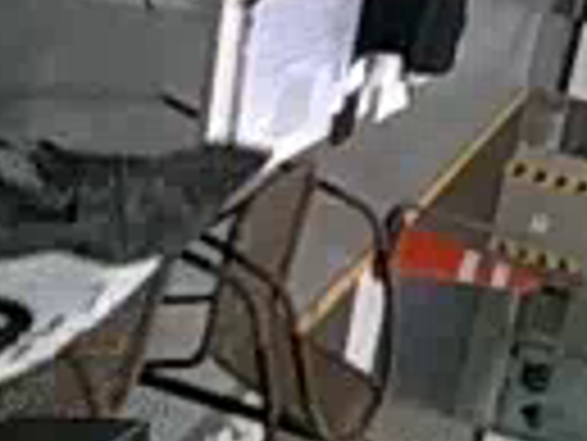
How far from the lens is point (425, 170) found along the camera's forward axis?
231.48 inches

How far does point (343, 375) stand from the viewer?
2287 millimetres

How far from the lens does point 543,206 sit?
7980 mm

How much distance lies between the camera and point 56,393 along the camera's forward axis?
5.379ft

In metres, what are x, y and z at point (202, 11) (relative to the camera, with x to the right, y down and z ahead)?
(-0.106, -0.260, 1.252)

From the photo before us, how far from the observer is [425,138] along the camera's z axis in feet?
18.64

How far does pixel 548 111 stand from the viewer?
8992mm

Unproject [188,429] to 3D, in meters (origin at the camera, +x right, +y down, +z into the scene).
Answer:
(-0.332, 0.715, 3.608)

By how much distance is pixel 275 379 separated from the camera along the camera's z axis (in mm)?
2084

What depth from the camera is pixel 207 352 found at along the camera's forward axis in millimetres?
2183

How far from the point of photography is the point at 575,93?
888.1 cm

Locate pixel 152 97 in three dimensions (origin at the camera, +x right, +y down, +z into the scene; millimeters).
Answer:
(-324, -301, 2489)
